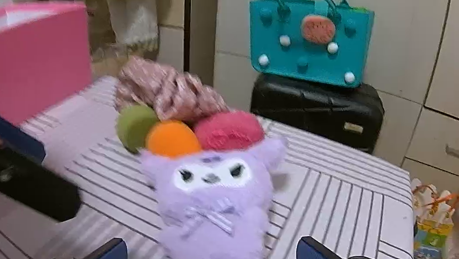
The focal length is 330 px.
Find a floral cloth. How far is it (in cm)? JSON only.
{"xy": [168, 89], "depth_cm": 24.9}
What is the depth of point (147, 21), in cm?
114.1
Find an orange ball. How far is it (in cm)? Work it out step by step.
Pixel: (173, 138)
Edge pixels: (145, 144), (195, 134)
Size in pixels = sqrt((195 - 145)^2 + (144 - 134)^2) = 51 px
Real size: about 3.9 cm
Depth = focal length * real size / size in pixels = 330 * 3.9 / 51 = 25.2 cm
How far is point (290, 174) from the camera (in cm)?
26.8
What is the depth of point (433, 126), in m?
0.824
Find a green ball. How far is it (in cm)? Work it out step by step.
Pixel: (134, 126)
Edge pixels: (123, 145), (146, 105)
Size in pixels = sqrt((146 - 123)^2 + (145 - 105)^2) = 46 px
Real size: about 3.9 cm
Depth = focal length * real size / size in pixels = 330 * 3.9 / 46 = 28.0 cm
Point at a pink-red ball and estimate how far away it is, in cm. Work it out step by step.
Pixel: (227, 129)
Edge pixels: (194, 134), (262, 127)
Size in pixels = sqrt((262 - 194)^2 + (134 - 127)^2) = 68 px
Real size: about 5.6 cm
Depth = focal length * real size / size in pixels = 330 * 5.6 / 68 = 27.2 cm
